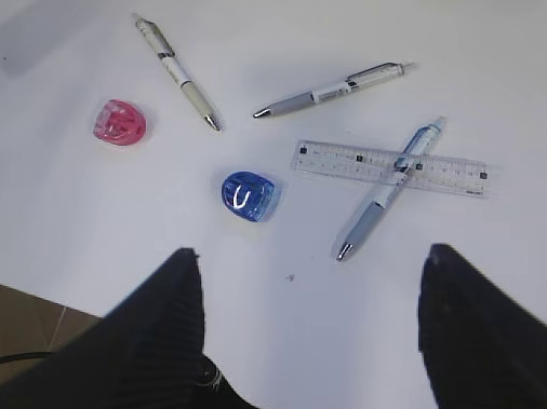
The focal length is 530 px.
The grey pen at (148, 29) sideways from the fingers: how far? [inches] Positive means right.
-5.6

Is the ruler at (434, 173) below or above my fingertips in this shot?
above

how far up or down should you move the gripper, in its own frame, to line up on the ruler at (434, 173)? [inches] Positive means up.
-4.8

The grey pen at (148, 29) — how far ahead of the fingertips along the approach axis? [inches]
16.0

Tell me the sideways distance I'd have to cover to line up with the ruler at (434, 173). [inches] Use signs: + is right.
+4.3

